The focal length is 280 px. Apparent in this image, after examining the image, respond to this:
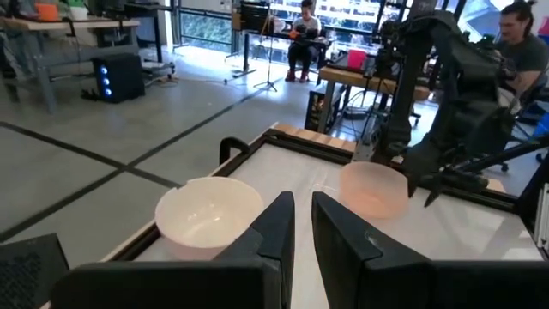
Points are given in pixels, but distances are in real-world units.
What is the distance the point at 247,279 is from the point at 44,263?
3.189 feet

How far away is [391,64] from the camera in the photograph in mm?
1992

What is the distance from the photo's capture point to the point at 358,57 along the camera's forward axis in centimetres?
213.6

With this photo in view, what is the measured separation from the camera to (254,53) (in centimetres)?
468.8

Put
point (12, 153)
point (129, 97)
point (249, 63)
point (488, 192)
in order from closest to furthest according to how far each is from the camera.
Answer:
point (488, 192)
point (12, 153)
point (129, 97)
point (249, 63)

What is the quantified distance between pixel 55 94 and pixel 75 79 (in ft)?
1.420

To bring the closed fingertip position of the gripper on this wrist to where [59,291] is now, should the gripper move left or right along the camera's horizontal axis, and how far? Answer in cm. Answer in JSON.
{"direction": "left", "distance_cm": 3.9}

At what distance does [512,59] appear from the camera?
86.45 inches

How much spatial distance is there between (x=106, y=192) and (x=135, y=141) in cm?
74.9

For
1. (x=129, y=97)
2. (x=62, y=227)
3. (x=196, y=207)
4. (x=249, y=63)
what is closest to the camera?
(x=196, y=207)

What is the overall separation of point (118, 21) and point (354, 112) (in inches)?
108.57

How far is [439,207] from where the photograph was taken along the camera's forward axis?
0.710 meters

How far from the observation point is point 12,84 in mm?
2839

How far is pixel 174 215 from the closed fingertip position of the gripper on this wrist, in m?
0.438

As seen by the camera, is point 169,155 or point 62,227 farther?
point 169,155

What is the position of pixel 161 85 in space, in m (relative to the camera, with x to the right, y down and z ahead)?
(-1.622, -1.006, 3.884)

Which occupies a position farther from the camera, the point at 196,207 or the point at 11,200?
the point at 11,200

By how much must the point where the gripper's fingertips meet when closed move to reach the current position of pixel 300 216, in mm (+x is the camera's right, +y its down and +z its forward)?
(42, 114, 513)

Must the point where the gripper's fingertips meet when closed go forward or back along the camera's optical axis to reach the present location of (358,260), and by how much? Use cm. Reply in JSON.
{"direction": "back", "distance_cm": 5.0}

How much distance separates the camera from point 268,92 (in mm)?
4039

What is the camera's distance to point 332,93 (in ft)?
7.101

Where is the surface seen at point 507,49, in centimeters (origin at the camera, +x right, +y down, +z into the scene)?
(185.5, -86.8, 221.3)

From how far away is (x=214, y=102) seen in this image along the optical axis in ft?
11.368

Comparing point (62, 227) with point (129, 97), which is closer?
point (62, 227)

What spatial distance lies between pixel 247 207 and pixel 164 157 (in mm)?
1925

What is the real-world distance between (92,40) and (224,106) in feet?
5.330

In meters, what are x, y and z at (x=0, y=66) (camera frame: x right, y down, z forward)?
(-2.852, -0.933, 2.841)
